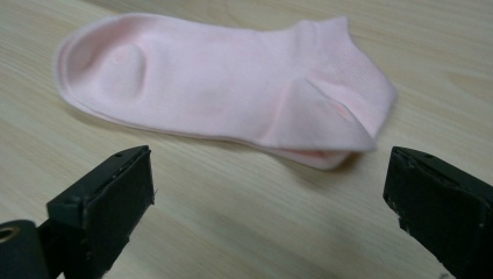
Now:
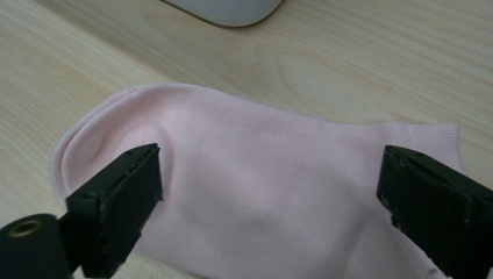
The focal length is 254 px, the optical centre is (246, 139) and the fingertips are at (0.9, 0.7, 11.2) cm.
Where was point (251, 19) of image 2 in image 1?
out of view
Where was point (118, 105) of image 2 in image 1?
[102, 25]
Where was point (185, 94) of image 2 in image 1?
[152, 22]
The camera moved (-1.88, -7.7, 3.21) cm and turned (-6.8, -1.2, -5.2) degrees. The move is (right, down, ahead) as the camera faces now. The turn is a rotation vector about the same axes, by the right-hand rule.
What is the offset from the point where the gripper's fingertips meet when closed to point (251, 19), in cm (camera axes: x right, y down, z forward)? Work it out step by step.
In image 1: out of view, so can't triangulate
Depth ≈ 14.0 cm
Right of the camera = (x - centre x) · depth / focal length = (251 - 246) · 14.0 / 254 = 0.3 cm
Down from the camera = (y - centre y) · depth / focal length = (19 - 139) · 14.0 / 254 = -6.6 cm
Offset = (right, down, depth) - fingertips = (0.3, -6.6, 14.0) - (0.9, 0.7, 11.2) = (-0.6, -7.3, 2.8) cm
Between the fingers? no
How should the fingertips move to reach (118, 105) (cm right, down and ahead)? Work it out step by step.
In image 1: (102, 25)
Lens distortion: small
Corrected for the turn = (102, 25) rotated by (6.8, 1.2, 5.2) degrees = (113, -25)
Parallax in y = -25 - 105 = -130 px
Pixels from centre = -25 - 139 = -164 px
Depth = (focal length · move down - pixels from centre · move ahead) / parallax = (254 · (-7.7) - (-164) · 3.21) / (-130) = (-1955.8 - (-526.44)) / (-130) = -1429.36 / (-130) = 11.0 cm
Right of the camera = (x - centre x) · depth / focal length = (118 - 246) · 11.0 / 254 = -5.5 cm
Down from the camera = (y - centre y) · depth / focal length = (105 - 139) · 11.0 / 254 = -1.5 cm
Offset = (right, down, depth) - fingertips = (-5.5, -1.5, 11.0) - (0.9, 0.7, 11.2) = (-6.4, -2.2, -0.2) cm
Between the fingers? no
